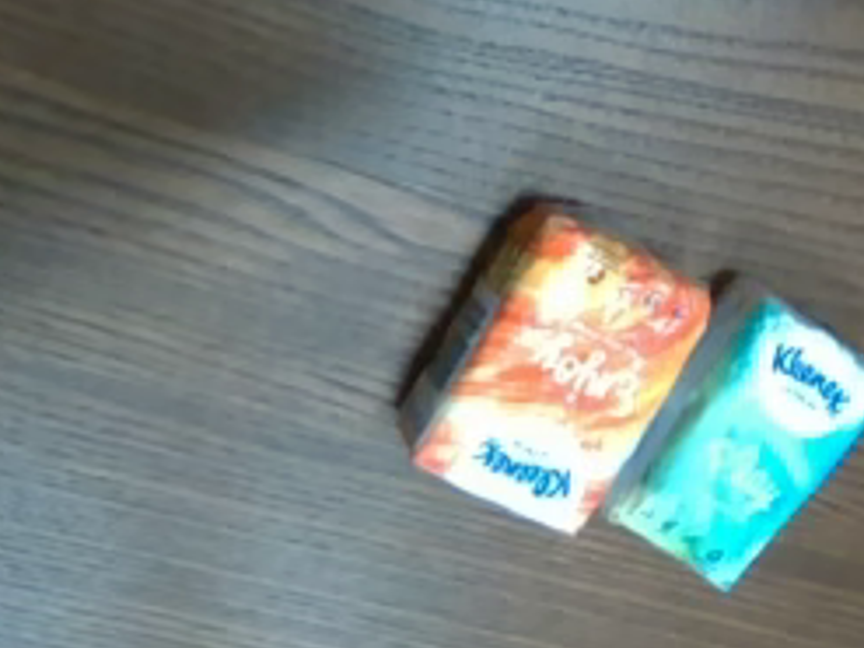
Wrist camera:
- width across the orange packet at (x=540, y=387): 6 cm
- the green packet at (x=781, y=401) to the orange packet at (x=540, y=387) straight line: 7 cm
